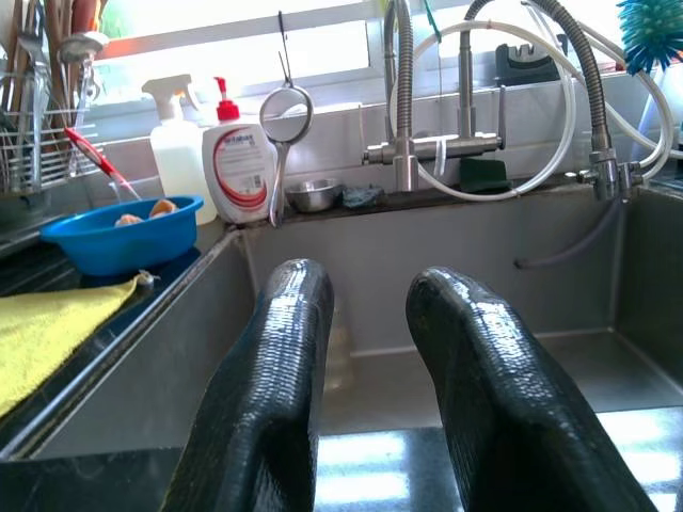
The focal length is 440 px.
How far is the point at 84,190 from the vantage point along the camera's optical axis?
62.8 cm

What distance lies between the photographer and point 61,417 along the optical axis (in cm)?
23.5

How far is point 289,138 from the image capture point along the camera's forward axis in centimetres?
58.4

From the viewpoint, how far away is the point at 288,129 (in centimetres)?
58.4

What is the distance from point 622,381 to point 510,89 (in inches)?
15.77

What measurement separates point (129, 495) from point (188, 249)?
0.346 metres

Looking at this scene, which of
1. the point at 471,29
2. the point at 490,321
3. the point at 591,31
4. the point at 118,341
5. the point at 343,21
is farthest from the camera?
the point at 343,21

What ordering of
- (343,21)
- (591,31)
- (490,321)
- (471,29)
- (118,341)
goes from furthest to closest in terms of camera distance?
(343,21) > (471,29) > (591,31) > (118,341) > (490,321)

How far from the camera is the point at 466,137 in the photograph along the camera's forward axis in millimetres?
553

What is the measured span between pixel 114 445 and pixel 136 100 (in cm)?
55.5

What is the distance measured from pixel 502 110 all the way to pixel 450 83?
81 mm

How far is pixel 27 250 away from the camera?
0.548 metres

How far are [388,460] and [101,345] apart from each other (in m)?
0.228

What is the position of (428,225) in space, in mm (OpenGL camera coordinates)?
(112, 36, -580)

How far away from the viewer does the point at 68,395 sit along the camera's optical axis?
0.247 meters

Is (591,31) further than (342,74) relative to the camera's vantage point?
No

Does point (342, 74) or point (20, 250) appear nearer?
point (20, 250)

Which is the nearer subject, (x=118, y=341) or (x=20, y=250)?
(x=118, y=341)

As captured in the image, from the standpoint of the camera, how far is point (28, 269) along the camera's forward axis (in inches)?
19.30

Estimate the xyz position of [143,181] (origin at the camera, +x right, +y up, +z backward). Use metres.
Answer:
(-0.280, 0.097, -0.587)

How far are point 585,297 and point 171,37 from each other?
68.8 cm

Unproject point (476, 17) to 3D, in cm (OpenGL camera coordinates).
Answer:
(15.9, 28.5, -51.6)

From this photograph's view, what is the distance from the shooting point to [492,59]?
0.625 metres
